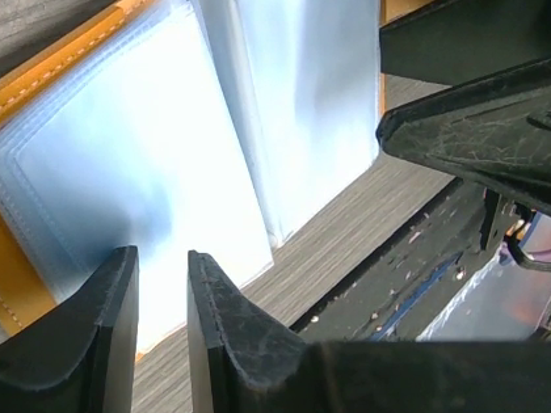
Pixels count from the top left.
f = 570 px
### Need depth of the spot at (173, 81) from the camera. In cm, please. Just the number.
13.2

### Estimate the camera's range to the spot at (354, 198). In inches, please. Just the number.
10.0

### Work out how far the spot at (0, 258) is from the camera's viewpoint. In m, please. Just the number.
0.117

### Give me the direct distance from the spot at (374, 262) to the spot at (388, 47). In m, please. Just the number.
0.138

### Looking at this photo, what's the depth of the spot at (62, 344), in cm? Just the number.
7.9

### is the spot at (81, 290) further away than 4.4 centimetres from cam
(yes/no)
Yes

